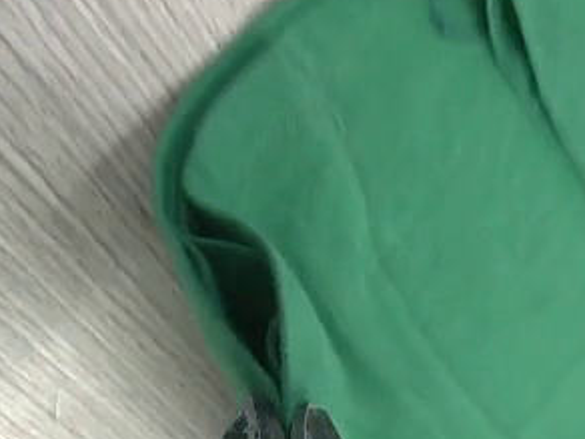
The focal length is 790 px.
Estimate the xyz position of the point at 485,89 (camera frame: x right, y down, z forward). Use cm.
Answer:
(6.5, -4.3, 27.0)

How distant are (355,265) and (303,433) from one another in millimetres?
127

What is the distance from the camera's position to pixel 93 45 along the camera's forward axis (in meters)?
0.195

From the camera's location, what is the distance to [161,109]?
209 millimetres

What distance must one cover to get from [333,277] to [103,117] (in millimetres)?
85

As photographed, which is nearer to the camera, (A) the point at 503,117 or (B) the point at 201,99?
(B) the point at 201,99

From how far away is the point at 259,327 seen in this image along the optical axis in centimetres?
22.5

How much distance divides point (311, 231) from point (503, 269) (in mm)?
99

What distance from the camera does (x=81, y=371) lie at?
0.695 feet

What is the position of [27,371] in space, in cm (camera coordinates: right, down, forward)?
(-7.0, 4.0, 20.3)

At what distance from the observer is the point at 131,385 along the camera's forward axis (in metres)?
0.222

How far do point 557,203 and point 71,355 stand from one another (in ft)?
0.636

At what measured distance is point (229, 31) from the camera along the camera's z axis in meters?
0.215

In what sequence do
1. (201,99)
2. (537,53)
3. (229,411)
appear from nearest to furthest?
(201,99), (229,411), (537,53)

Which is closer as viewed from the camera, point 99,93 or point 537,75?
point 99,93

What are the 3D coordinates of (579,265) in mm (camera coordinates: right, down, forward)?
(119, 19, 324)

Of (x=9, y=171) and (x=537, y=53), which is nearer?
(x=9, y=171)

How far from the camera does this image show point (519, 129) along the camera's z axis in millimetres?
283

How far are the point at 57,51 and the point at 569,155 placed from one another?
195mm

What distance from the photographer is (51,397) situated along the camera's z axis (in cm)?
20.8

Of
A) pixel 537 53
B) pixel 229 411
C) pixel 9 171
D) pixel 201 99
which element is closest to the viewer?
pixel 9 171

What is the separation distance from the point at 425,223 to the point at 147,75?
0.110 meters

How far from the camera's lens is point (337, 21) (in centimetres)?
22.9
